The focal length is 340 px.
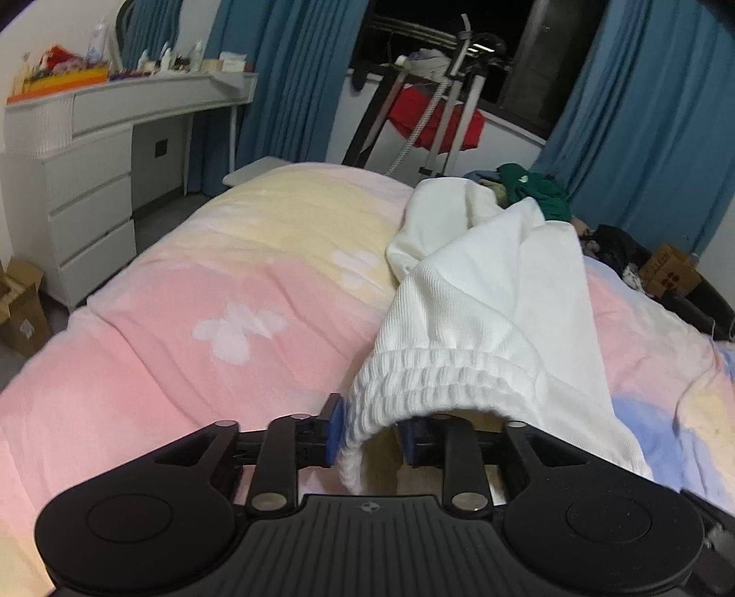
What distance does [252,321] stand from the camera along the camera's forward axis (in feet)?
0.895

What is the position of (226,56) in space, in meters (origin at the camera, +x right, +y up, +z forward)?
(-0.724, 1.322, 1.218)

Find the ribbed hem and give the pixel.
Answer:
(441, 377)

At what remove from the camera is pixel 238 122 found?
5.082 feet

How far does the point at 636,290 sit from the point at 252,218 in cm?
171.6

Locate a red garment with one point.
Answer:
(432, 125)

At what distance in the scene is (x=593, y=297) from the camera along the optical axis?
55.0 cm

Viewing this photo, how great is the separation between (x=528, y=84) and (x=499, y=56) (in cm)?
89.2

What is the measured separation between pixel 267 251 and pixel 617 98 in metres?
1.900

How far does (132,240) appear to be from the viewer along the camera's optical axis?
41.25 inches

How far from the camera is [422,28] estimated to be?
62.64 inches

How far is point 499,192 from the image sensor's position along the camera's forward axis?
53.58 inches

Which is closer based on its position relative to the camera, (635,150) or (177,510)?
(177,510)

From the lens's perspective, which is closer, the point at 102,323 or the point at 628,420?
the point at 102,323

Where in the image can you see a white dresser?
(87, 184)

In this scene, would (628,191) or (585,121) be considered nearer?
(585,121)

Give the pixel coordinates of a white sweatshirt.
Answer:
[501, 294]

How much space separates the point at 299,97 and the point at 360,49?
488mm

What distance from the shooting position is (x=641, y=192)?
1.385 meters

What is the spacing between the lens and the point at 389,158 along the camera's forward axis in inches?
61.56

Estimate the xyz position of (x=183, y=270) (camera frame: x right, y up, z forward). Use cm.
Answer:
(-18.2, 4.9, 29.6)
